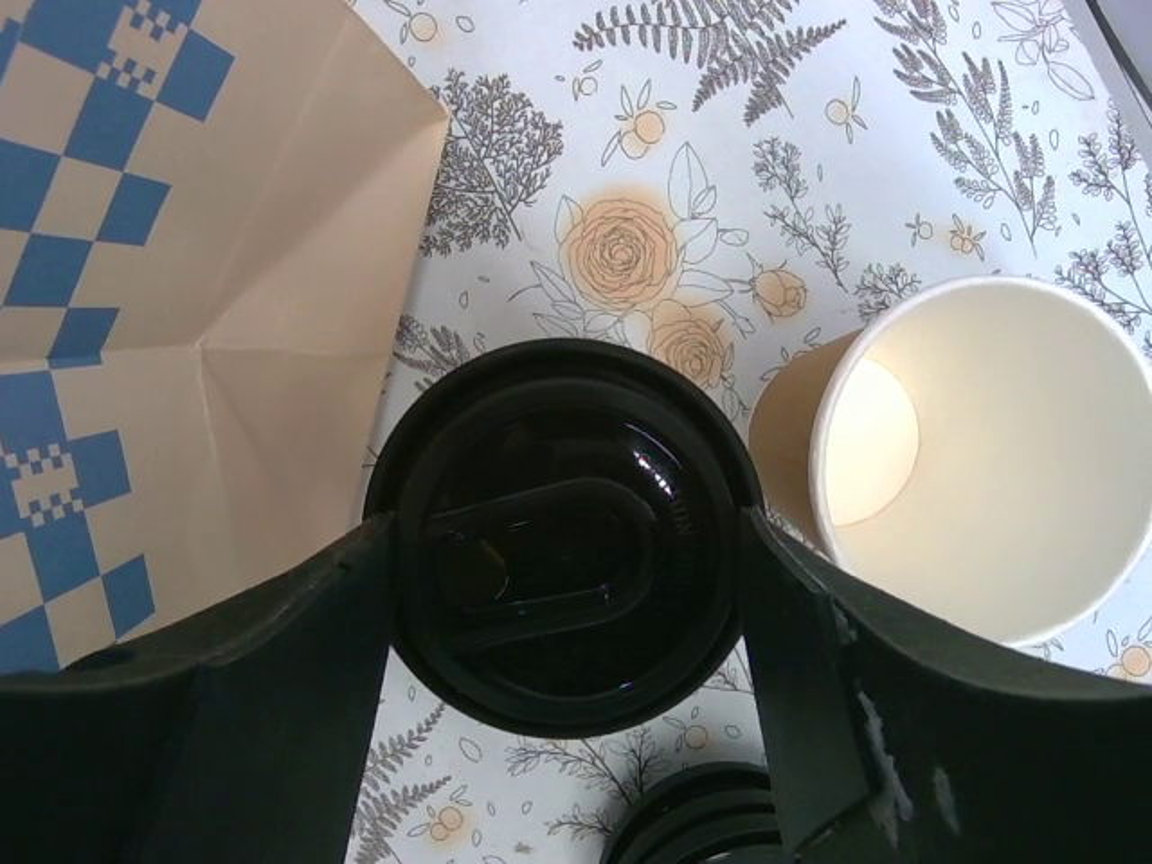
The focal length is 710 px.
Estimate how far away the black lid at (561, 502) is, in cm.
15.2
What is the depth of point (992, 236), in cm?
25.2
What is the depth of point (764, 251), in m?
0.246
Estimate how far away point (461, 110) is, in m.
0.235
